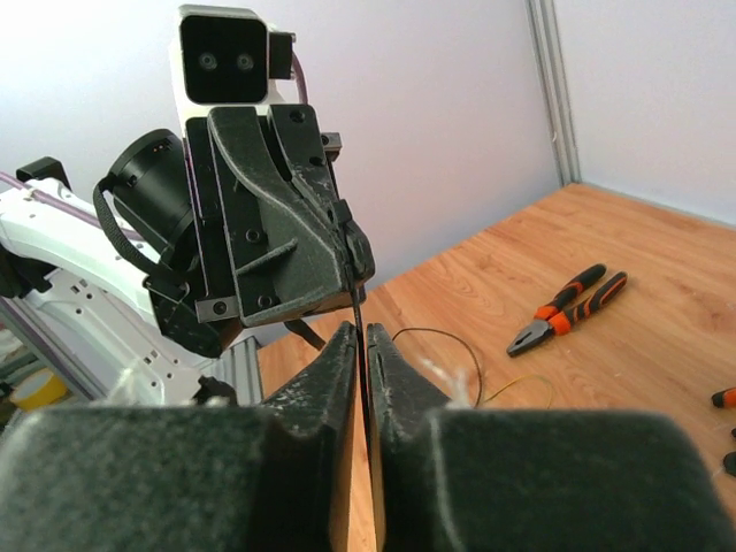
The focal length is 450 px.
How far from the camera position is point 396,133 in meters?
0.804

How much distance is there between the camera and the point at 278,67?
23.3 cm

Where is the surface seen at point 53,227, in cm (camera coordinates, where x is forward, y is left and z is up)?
(37.1, 26.1, 3.9)

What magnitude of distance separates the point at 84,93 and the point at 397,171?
510mm

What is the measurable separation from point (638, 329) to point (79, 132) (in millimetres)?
820

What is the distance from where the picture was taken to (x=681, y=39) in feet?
1.933

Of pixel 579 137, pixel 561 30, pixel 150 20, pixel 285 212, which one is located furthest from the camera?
pixel 579 137

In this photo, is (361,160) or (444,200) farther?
(444,200)

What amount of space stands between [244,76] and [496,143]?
729 millimetres

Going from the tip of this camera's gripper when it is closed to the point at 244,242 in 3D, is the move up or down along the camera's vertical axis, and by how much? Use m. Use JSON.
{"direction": "up", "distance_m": 0.033}

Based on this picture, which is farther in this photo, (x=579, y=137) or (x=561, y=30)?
(x=579, y=137)

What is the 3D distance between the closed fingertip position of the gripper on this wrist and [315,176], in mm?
74

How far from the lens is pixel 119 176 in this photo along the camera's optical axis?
0.266m

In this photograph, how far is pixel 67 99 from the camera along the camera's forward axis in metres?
0.643

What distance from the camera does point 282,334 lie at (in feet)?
2.875

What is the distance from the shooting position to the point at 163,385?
497 millimetres

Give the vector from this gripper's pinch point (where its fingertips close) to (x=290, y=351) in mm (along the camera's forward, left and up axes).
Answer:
(642, 125, -119)

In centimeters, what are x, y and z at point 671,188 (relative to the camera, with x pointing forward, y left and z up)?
(71.4, -49.4, 13.7)

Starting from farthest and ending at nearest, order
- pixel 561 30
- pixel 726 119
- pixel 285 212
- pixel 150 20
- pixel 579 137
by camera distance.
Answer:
pixel 579 137 → pixel 561 30 → pixel 150 20 → pixel 726 119 → pixel 285 212

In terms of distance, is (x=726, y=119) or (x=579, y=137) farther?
(x=579, y=137)

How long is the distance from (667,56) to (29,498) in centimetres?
80.3

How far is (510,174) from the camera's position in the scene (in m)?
0.900

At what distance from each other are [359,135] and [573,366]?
506mm

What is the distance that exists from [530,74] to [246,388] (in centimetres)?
76.8

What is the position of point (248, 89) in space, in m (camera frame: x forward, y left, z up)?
(0.231, 0.060, 0.095)

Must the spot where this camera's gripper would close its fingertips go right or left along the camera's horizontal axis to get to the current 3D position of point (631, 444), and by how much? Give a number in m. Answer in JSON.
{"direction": "right", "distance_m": 0.026}

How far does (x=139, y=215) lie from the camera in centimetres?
27.6
